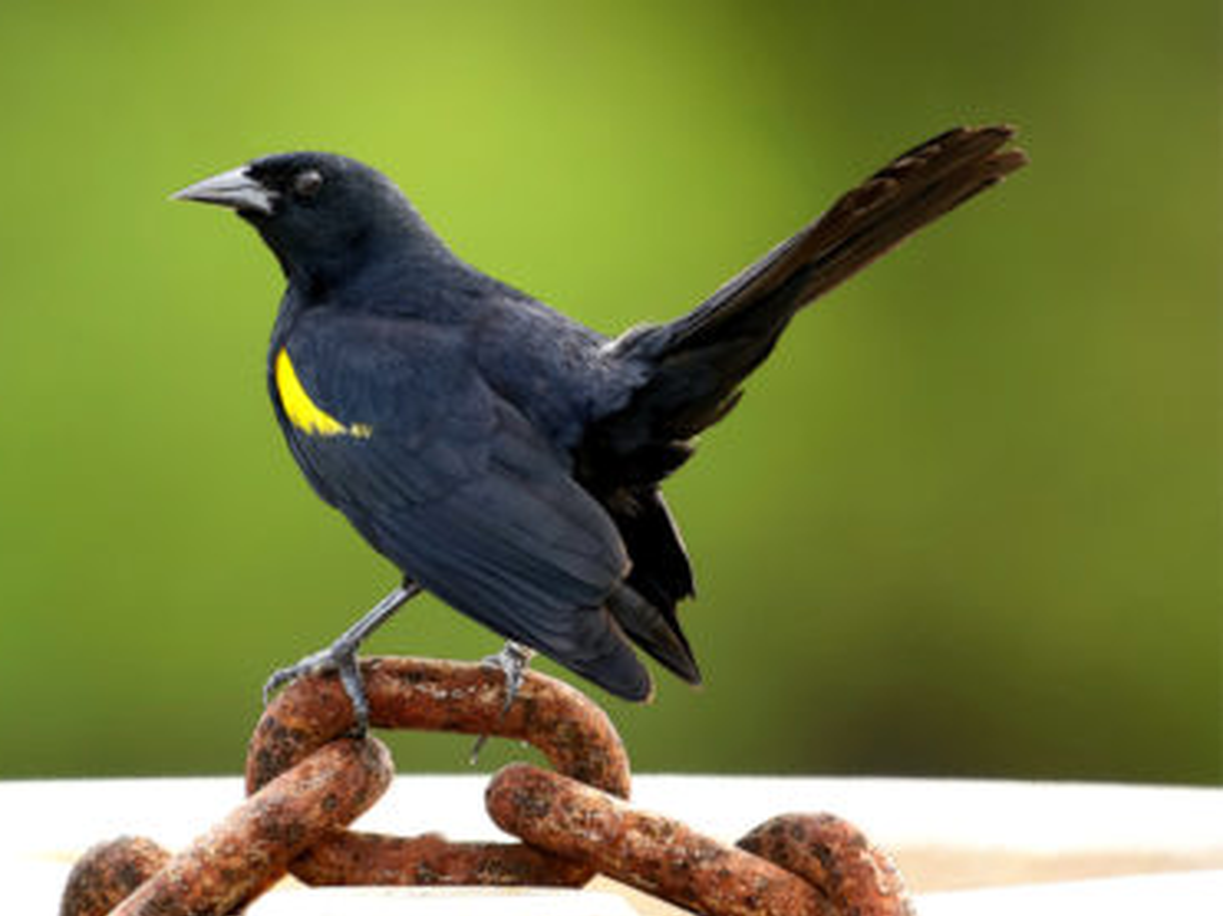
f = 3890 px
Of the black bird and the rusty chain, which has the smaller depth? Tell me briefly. The rusty chain.
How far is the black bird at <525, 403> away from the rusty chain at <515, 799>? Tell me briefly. approx 8.8 inches
